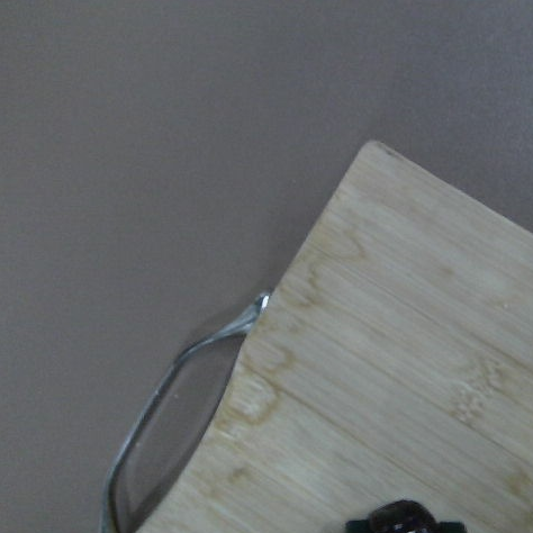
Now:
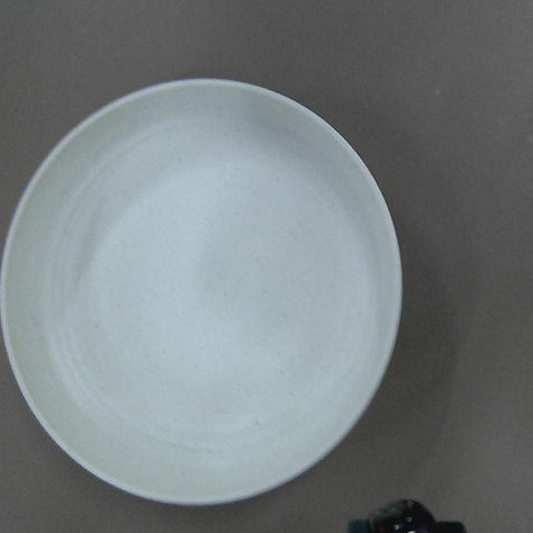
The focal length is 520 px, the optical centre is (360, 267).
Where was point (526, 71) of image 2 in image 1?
out of view
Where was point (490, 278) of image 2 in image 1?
out of view
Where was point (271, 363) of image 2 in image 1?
out of view
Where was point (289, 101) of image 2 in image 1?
out of view
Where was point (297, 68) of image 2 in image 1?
out of view
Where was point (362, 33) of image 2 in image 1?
out of view
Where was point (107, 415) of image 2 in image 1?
out of view
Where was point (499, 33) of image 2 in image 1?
out of view
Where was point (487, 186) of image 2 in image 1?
out of view
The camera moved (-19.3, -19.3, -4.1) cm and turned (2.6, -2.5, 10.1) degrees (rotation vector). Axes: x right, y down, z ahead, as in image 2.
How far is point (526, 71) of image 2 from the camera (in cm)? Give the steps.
In image 1: out of view, so can't triangulate
Depth: about 26.5 cm
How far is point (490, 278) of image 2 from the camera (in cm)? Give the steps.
In image 1: out of view, so can't triangulate
Depth: about 25.9 cm
